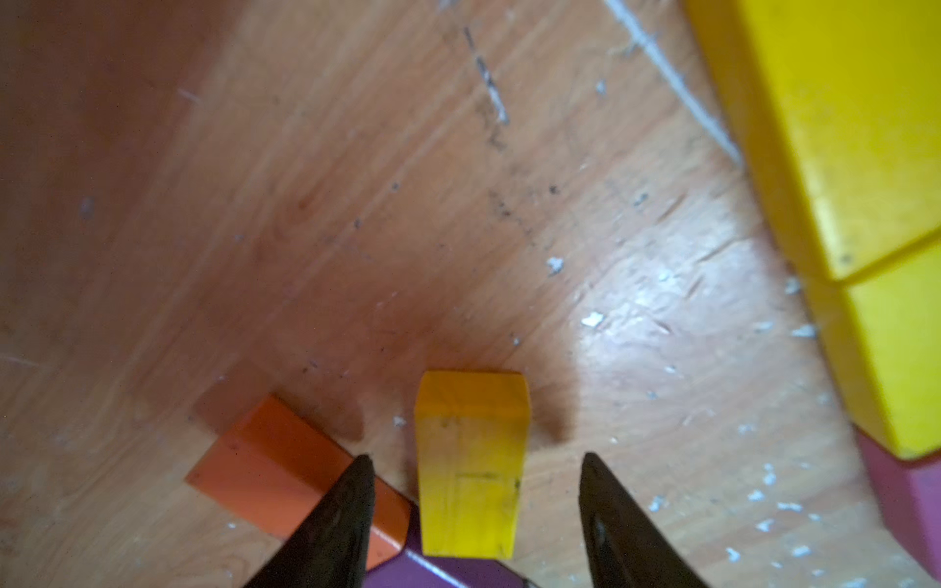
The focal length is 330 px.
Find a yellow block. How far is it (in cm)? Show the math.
Position in the image: (472, 409)
Edges: (417, 463), (522, 466)
Span in the image = √((522 - 417)² + (466 - 463)²) = 105 px
True span ≈ 2.7 cm
Distance from the camera = focal length · true span / span in the image = 330 · 2.7 / 105 = 8.5 cm
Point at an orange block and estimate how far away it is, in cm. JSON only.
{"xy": [272, 466], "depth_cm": 9.0}
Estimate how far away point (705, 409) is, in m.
0.097
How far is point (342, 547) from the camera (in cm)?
7.6
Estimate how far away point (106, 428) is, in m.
0.104
